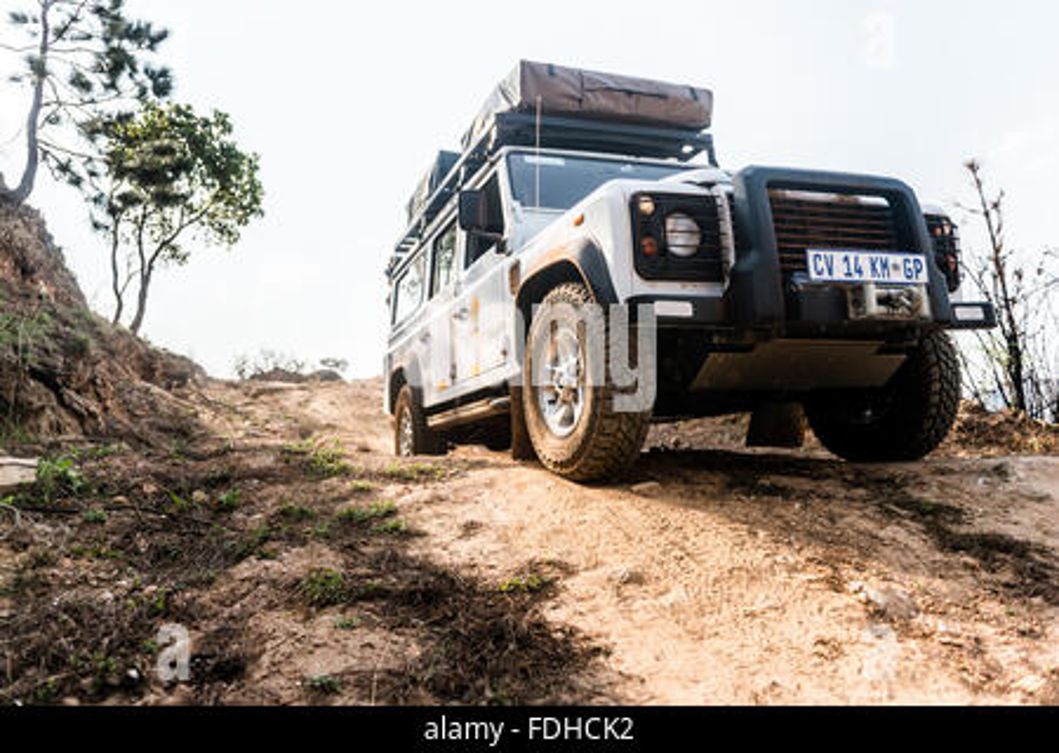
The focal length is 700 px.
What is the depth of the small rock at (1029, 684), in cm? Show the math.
Opposite edges: (1011, 686), (1047, 686)
Physical span ≈ 8.7 cm
Apparent span = 1047 - 1011 = 36 px
Depth = focal length · physical span / apparent span = 700 · 8.7 / 36 = 169.2 cm
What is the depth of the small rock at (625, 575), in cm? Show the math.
Opposite edges: (607, 578), (646, 578)
Physical span ≈ 12.8 cm
Apparent span = 646 - 607 = 39 px
Depth = focal length · physical span / apparent span = 700 · 12.8 / 39 = 229.7 cm
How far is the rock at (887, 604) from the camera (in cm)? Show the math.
Opposite edges: (849, 586), (917, 612)
Physical span ≈ 21.4 cm
Apparent span = √((917 - 849)² + (612 - 586)²) = 73 px
Depth = focal length · physical span / apparent span = 700 · 21.4 / 73 = 205.2 cm
